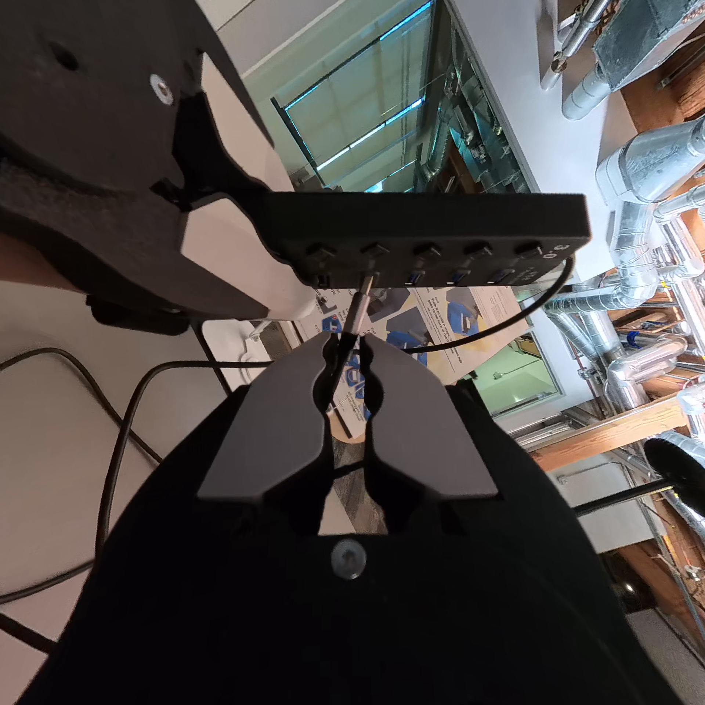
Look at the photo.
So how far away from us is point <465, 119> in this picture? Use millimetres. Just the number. 3561
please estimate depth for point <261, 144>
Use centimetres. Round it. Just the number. 12
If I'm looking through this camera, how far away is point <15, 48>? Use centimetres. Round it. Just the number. 5
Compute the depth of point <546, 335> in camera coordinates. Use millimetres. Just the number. 3692
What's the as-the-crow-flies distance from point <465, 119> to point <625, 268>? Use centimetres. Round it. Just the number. 265
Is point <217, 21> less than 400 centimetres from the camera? yes
